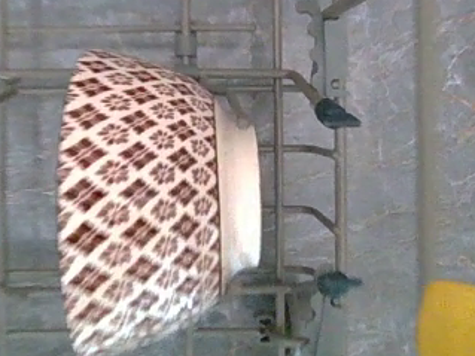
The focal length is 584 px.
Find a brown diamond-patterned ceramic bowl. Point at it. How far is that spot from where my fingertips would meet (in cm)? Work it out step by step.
Where the fingertips would meet: at (182, 311), depth ≈ 9.3 cm
Brown diamond-patterned ceramic bowl: at (145, 223), depth ≈ 17.3 cm
Forward = object depth − fingertip depth = 17.3 − 9.3 = 8.0 cm
Right of the fingertips ≈ -1.1 cm
Down from the fingertips ≈ 0.4 cm
Total distance = √(forward² + right² + down²) = √(8.0² + (-1.1)² + 0.4²) = 8.1 cm
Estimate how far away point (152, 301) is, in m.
0.18
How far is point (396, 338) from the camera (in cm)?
31.1
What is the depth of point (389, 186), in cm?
31.5
